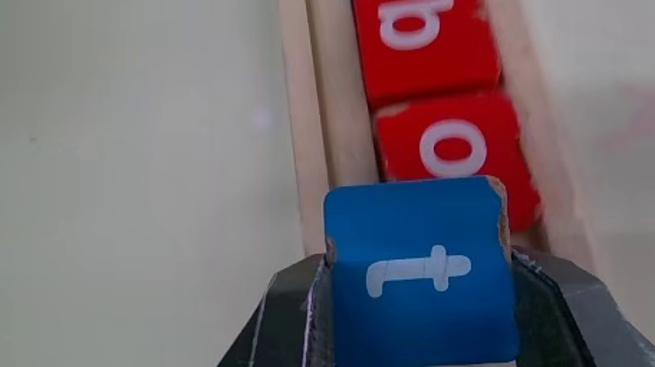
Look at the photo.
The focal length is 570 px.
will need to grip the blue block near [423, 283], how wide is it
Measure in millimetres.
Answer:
around 29 mm
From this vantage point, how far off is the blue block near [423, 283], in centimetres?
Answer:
around 9 cm
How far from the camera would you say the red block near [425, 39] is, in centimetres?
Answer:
around 13 cm
